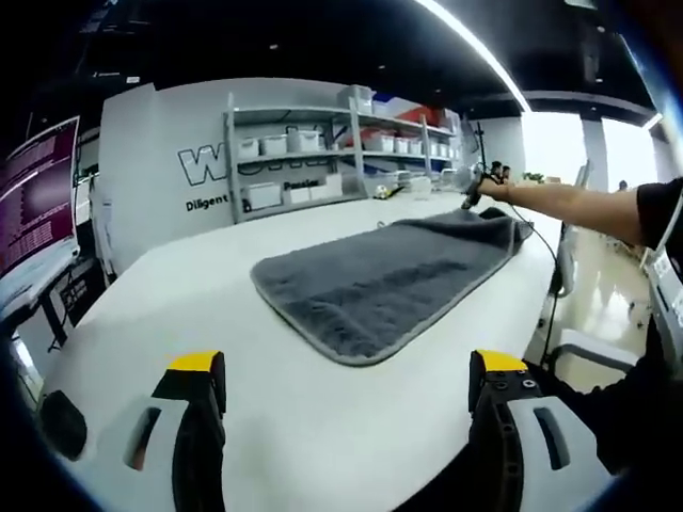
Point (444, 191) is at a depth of 55.5 in.
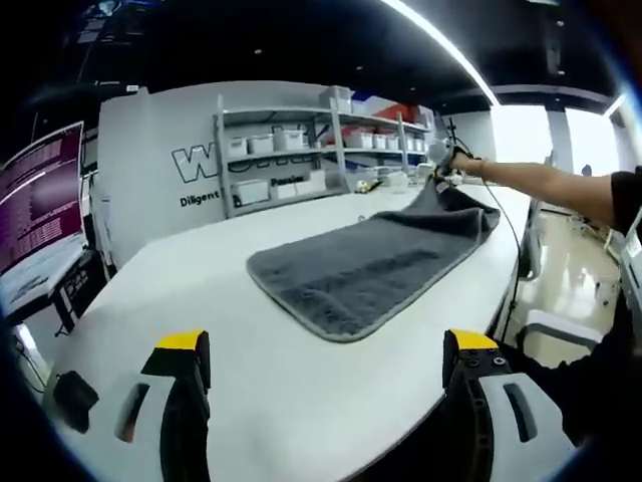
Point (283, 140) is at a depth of 89.5 in.
